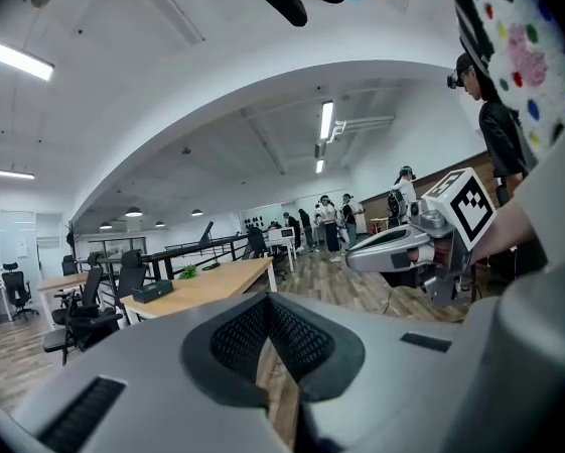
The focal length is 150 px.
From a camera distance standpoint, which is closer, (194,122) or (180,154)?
(194,122)

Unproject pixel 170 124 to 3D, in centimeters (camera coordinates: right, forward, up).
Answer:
(-103.7, 103.0, 94.7)

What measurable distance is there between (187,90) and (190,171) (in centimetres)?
443.3

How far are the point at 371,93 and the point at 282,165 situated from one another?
398.4cm

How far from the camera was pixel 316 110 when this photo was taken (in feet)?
9.672

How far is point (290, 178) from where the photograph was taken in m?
6.088

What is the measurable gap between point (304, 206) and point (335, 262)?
2.953 metres

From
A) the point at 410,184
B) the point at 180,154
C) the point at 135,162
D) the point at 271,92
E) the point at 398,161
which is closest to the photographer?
the point at 271,92

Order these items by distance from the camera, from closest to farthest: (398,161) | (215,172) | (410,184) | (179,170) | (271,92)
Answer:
(271,92), (410,184), (398,161), (179,170), (215,172)

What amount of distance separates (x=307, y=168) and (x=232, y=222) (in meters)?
3.857

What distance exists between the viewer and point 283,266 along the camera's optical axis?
398.9 centimetres

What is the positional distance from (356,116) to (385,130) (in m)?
0.826

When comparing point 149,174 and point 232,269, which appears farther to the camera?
point 149,174

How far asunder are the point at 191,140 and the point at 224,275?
12.302ft

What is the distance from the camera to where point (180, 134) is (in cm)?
120.5

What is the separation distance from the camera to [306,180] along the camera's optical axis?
607.8 centimetres

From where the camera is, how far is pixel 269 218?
238.89 inches

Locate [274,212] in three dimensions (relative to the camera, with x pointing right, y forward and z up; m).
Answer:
(-0.322, 6.054, 0.566)

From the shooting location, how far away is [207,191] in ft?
20.609

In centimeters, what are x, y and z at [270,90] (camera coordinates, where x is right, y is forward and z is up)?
(-8.4, 98.4, 112.5)

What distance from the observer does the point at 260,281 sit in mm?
3108

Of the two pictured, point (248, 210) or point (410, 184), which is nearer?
point (410, 184)

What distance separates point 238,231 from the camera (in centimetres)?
594.7
